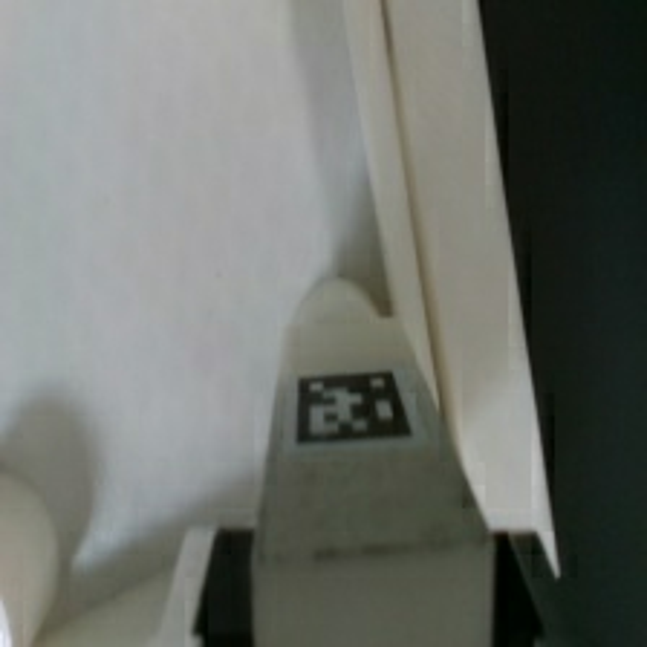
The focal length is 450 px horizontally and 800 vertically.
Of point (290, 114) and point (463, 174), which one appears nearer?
point (463, 174)

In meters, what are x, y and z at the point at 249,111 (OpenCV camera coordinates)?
(-0.023, -0.034, 0.132)

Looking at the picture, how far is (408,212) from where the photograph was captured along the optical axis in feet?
0.37

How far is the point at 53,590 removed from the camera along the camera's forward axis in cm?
14.9

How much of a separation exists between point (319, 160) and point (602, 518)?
0.12 m

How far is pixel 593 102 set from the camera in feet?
0.45

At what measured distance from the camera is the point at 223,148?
13.3 cm

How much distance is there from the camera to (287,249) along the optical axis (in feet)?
0.45

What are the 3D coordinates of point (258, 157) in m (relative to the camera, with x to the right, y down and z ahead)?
(-0.020, -0.027, 0.134)

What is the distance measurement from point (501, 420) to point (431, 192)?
39mm

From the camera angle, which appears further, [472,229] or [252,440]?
[252,440]

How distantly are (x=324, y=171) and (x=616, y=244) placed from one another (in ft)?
0.30

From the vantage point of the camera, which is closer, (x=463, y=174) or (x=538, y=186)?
(x=463, y=174)

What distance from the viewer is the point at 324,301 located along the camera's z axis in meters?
0.14

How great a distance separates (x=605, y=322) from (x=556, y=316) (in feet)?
0.05

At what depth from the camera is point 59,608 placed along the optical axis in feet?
0.49

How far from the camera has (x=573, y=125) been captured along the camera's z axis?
13.7 centimetres

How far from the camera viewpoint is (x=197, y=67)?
130 millimetres

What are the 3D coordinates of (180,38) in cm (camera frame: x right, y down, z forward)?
(-4.2, -4.4, 12.9)

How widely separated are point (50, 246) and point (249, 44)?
6.8cm

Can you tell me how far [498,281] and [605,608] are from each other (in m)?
0.09
